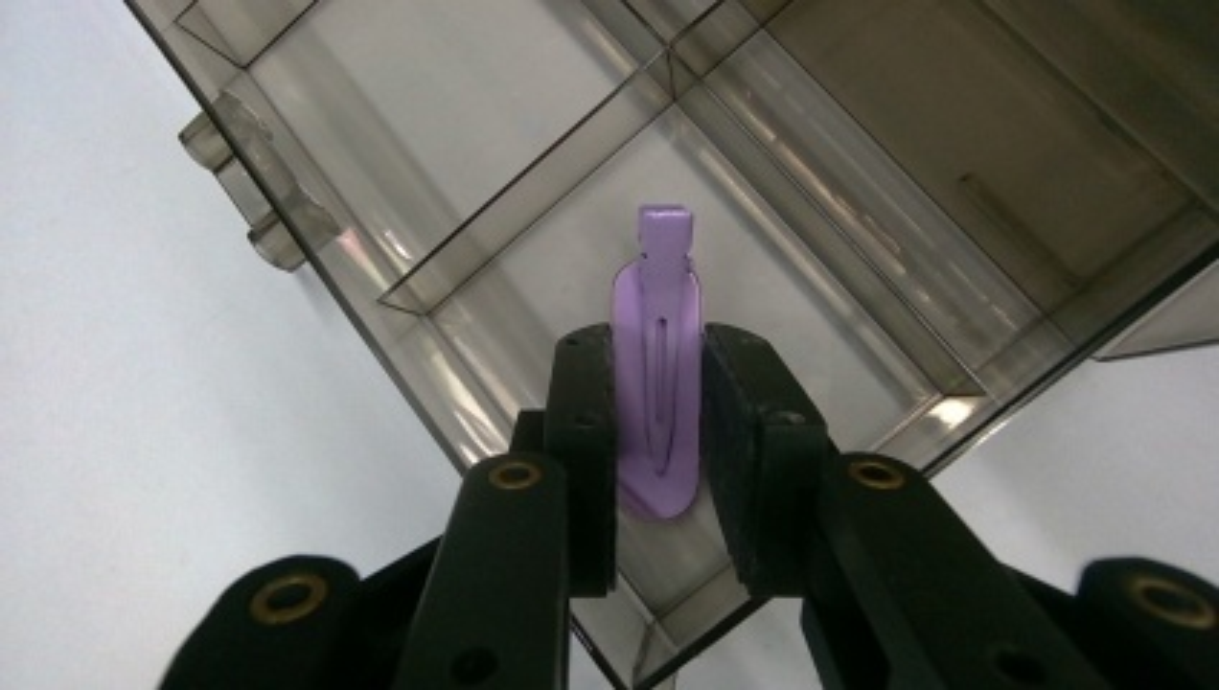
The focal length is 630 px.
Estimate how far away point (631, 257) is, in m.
0.12
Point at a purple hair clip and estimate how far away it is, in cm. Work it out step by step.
Position in the image: (656, 288)
Edge pixels: (655, 205), (655, 516)
Size in the image = 516 - 205 = 311 px
True size: about 4.6 cm
Depth = focal length * true size / size in the image = 630 * 4.6 / 311 = 9.3 cm
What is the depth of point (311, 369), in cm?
12.6
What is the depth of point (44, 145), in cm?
14.2
